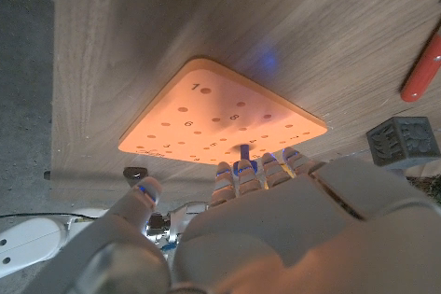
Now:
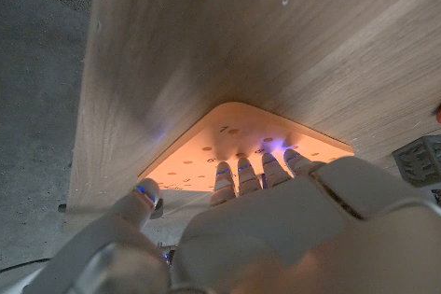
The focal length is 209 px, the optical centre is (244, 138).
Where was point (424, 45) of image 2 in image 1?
[378, 13]
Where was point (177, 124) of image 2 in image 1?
[152, 81]
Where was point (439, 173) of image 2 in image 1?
[403, 151]
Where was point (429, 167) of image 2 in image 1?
[395, 146]
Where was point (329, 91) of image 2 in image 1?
[295, 57]
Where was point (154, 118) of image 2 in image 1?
[129, 71]
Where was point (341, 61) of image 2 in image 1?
[302, 23]
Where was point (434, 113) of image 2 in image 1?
[398, 90]
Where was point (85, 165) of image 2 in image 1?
[65, 121]
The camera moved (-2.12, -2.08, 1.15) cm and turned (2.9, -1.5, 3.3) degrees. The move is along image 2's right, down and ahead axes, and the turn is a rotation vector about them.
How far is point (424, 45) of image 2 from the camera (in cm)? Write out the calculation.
Same point in image 1: (378, 13)
Lens distortion: small, but non-square pixels can throw off triangulation
Depth ≈ 12.1 cm
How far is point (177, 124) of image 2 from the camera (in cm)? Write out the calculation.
Same point in image 1: (152, 81)
Lens distortion: small, but non-square pixels can throw off triangulation
Depth ≈ 17.0 cm
